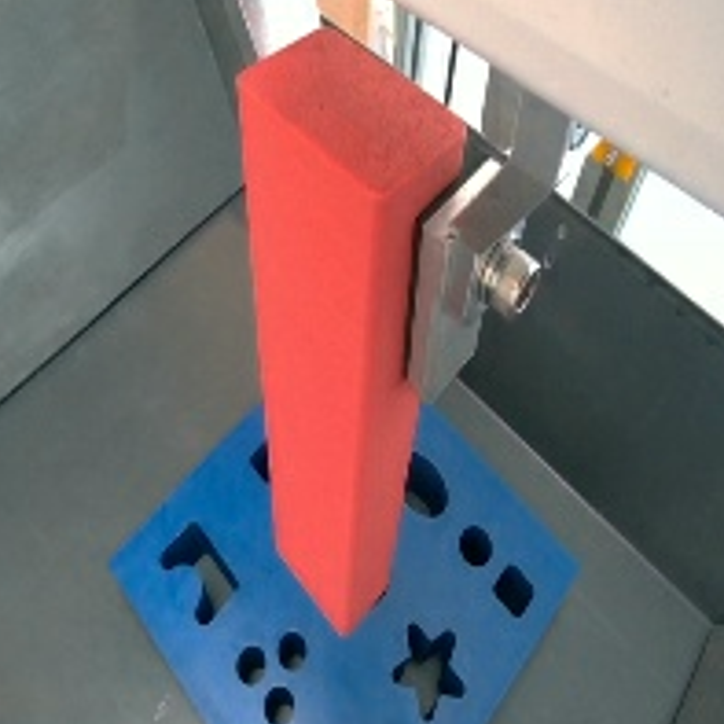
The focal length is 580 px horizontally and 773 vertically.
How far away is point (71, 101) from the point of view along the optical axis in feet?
1.67

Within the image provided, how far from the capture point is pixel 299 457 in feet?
0.59

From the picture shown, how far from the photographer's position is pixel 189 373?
501mm

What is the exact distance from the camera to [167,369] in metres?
0.50

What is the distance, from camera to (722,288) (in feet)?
1.55

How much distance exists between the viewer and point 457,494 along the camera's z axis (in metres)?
0.41

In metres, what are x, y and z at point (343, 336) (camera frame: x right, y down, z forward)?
(-0.004, -0.004, 0.133)

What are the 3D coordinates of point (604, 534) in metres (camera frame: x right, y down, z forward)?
(0.193, 0.104, 0.456)

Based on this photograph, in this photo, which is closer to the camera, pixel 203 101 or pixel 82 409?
pixel 82 409

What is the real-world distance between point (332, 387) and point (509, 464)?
0.36 metres

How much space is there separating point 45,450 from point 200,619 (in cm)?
19.0

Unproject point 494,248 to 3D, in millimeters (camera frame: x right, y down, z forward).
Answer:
(25, -16, 109)

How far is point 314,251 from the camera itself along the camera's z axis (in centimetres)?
12.6

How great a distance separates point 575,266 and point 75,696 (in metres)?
0.42

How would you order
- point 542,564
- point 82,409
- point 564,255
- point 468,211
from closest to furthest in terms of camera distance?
point 468,211
point 542,564
point 564,255
point 82,409

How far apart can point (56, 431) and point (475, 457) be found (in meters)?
0.34

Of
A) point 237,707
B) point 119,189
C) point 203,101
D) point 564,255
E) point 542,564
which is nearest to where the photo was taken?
point 237,707

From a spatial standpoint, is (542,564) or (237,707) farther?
(542,564)

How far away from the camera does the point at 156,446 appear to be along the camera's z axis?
46.9cm

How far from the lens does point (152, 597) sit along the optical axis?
0.37 metres

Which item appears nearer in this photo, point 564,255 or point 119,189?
point 564,255

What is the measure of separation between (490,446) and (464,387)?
0.155 feet

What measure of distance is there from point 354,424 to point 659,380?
0.33m
